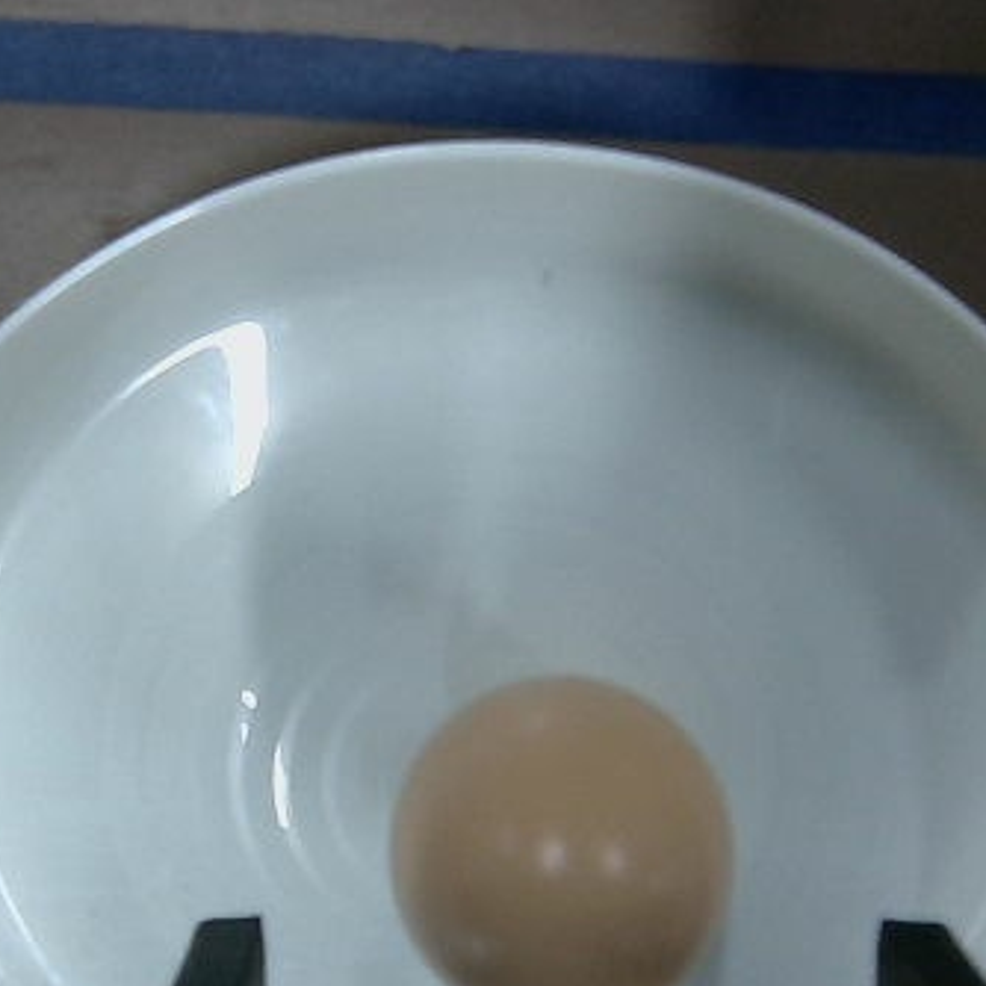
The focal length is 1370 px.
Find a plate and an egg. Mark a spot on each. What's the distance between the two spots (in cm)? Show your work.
Plate: pixel (397, 435), depth ≈ 18.4 cm
Egg: pixel (559, 822), depth ≈ 19.9 cm
Offset across the image ≈ 6.0 cm
Depth offset = 19.9 − 18.4 = 1.5 cm
Distance = √(offset across the image² + depth offset²) = √(6.0² + 1.5²) = 6.2 cm
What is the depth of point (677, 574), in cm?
19.0
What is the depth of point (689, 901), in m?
0.203
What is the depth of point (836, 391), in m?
0.176
